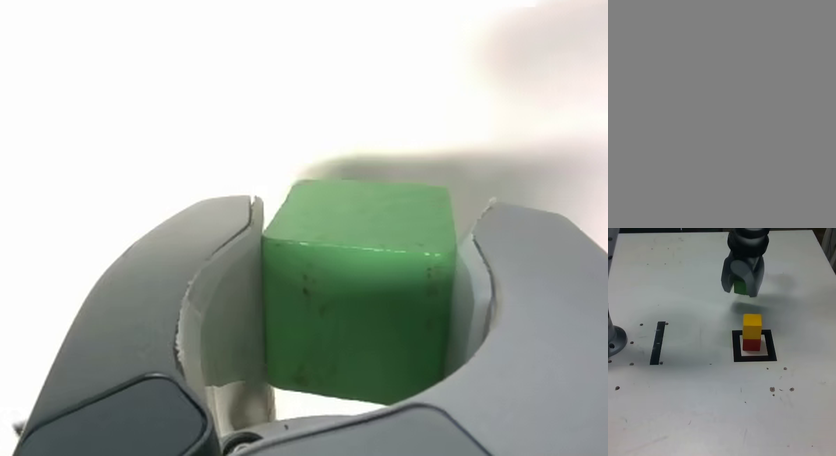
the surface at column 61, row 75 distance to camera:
201 millimeters
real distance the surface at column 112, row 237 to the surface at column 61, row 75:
67 millimeters
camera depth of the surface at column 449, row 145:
190 millimeters
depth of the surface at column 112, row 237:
225 millimeters
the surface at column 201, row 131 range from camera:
201 millimeters
